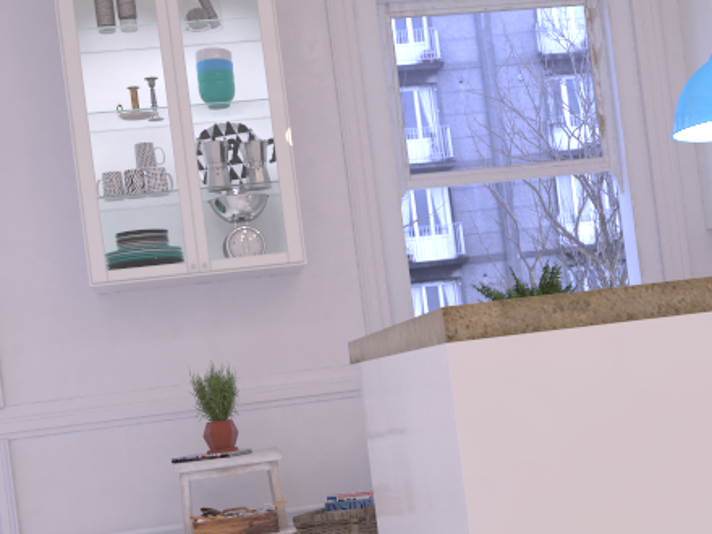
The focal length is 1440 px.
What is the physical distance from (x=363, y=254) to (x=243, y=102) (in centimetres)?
84

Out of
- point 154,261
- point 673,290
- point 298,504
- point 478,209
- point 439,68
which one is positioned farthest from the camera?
point 478,209

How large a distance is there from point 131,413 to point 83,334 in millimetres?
375

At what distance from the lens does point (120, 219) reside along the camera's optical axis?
18.4 ft

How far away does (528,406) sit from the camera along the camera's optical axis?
1.78 metres

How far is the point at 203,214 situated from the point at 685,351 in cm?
397

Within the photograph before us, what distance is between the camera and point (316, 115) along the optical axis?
6122 millimetres

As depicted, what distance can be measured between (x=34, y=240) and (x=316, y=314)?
116 centimetres

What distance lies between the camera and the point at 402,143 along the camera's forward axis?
248 inches

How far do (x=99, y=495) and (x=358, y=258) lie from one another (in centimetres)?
143

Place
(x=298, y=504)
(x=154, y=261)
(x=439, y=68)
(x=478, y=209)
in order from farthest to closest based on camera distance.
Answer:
1. (x=478, y=209)
2. (x=439, y=68)
3. (x=298, y=504)
4. (x=154, y=261)

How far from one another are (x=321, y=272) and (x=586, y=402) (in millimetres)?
4303

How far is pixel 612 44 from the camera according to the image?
6.33m

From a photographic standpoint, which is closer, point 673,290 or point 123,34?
point 673,290

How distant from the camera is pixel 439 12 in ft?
20.9

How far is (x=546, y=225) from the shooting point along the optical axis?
379 inches

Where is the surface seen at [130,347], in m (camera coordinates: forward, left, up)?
(5.95, 0.91, -0.33)

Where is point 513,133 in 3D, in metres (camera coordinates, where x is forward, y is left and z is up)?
(6.36, -0.70, 0.59)

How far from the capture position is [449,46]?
6.36 meters

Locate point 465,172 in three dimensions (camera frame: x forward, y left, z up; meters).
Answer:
(6.31, -0.48, 0.41)

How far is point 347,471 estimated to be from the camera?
19.7ft

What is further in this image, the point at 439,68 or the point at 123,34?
the point at 439,68

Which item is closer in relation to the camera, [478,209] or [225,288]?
[225,288]
